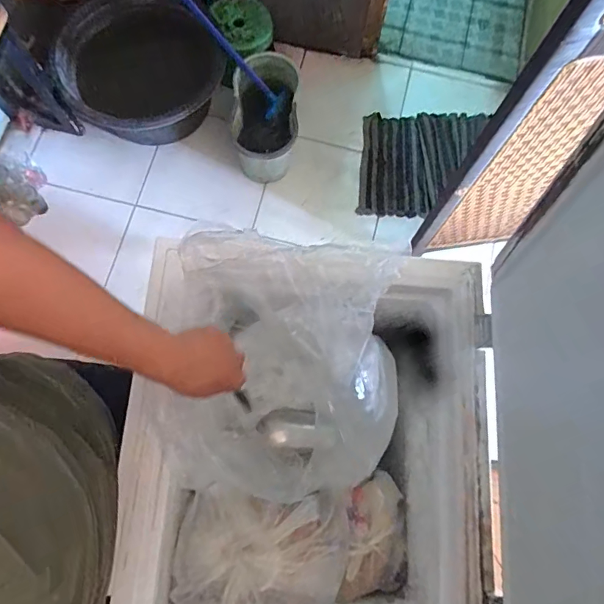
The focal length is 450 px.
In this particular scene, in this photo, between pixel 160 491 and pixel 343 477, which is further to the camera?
pixel 343 477

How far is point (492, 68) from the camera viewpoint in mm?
1687

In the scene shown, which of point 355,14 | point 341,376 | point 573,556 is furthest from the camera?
point 355,14

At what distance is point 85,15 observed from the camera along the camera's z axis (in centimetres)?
146.6

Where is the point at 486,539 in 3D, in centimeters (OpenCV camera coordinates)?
(22.5, 28.9, 54.4)

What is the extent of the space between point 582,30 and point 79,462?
2.605 ft

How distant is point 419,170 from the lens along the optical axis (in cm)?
154.8

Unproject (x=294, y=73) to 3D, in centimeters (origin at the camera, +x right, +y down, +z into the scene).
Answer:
(-2.3, -73.4, 143.3)

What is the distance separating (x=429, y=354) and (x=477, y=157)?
46.2 cm

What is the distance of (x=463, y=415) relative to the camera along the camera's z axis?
57.4cm

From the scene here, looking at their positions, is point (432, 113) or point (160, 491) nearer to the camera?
point (160, 491)

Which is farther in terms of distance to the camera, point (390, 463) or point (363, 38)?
point (363, 38)

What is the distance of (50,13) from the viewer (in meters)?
1.431

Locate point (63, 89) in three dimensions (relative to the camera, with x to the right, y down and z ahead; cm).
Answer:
(-71.5, -63.8, 133.9)

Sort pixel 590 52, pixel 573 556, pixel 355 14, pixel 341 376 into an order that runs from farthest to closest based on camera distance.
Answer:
pixel 355 14
pixel 573 556
pixel 590 52
pixel 341 376

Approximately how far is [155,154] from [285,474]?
1311 millimetres

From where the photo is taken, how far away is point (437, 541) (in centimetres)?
57.0

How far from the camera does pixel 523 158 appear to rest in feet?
3.016

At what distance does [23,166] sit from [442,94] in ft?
4.684

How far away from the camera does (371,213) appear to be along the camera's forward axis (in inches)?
59.20

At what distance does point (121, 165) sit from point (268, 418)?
3.989 feet

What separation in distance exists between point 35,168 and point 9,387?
1.292 m

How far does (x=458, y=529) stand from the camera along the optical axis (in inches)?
21.29
